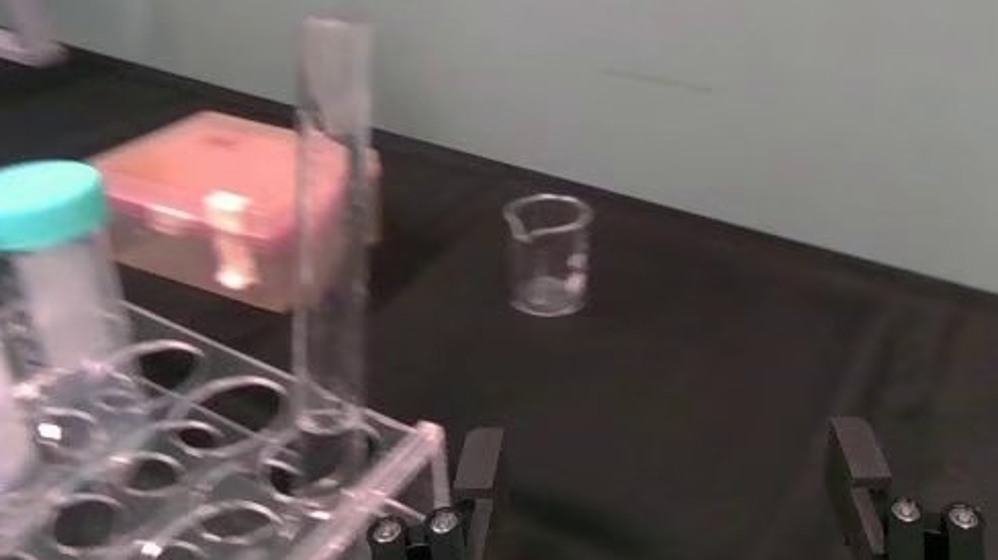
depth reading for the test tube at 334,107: 20.0 cm
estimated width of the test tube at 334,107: 1.7 cm
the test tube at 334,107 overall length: 11.1 cm
